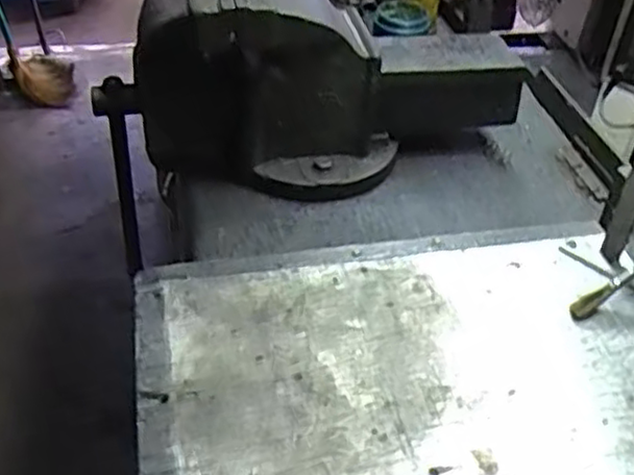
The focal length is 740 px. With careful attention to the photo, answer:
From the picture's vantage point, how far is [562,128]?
1.140m

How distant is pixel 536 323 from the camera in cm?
81.0

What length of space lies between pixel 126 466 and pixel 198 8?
1.264m

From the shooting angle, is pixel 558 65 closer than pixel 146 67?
No

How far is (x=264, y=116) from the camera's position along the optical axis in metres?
0.982

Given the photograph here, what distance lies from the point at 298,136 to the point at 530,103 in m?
0.397

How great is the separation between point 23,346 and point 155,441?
1308 millimetres

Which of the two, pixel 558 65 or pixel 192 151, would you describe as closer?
pixel 192 151

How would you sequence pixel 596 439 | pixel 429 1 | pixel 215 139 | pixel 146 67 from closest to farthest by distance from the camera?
pixel 596 439 < pixel 146 67 < pixel 215 139 < pixel 429 1

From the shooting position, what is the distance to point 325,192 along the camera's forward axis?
980 millimetres

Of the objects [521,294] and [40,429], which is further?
[40,429]

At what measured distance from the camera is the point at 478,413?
722mm

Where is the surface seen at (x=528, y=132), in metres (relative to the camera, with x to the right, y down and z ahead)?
(0.324, -0.161, 1.134)

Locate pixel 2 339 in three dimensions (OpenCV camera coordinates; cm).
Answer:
(-79.5, 25.6, 187.0)

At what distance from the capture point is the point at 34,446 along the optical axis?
68.64 inches

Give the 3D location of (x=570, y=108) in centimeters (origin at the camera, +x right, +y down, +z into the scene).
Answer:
(39.2, -19.9, 114.1)

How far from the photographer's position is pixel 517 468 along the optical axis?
674 mm

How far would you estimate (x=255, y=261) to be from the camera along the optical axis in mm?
866

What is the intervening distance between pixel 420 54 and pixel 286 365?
476 millimetres

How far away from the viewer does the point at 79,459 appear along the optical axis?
174.3 cm

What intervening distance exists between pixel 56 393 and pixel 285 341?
1.189 m

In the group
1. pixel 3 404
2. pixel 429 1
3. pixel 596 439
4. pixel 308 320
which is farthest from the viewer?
pixel 3 404

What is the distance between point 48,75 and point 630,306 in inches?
94.67
